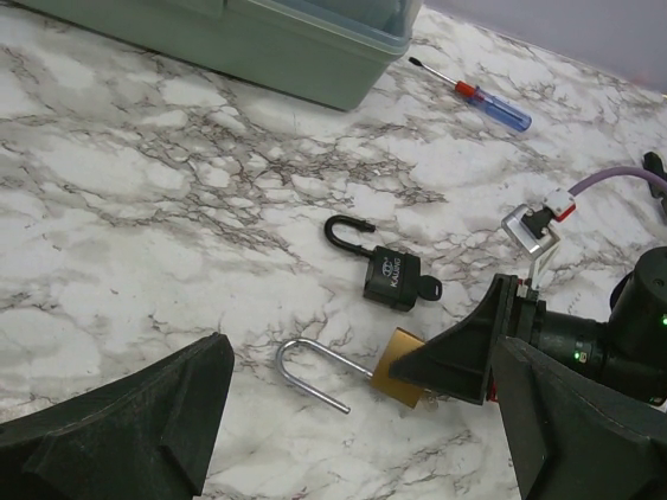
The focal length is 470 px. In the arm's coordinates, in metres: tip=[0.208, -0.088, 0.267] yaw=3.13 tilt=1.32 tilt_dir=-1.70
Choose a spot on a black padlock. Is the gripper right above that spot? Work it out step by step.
Black padlock: pixel (396, 283)
Going straight down, the gripper lands at: (241, 435)
Gap right in the image ≈ 0.122 m
Gap up in the image ≈ 0.142 m
Image right, in the arm's axes = (cos(yaw), sin(yaw)) = (cos(3.13), sin(3.13)) = (-1.000, 0.012)
Image up, in the arm's axes = (-sin(yaw), cos(yaw)) = (-0.012, -1.000)
Move = gap right × image right + gap up × image up = 0.122 × (-1.000, 0.012) + 0.142 × (-0.012, -1.000) = (-0.124, -0.141) m
New position = tip + move = (0.208, -0.088) + (-0.124, -0.141) = (0.084, -0.229) m
Distance to move = √((-0.124)² + (-0.141)²) = 0.188 m
Lined up (within 0.02 m)? 0.188 ≥ 0.02, so no
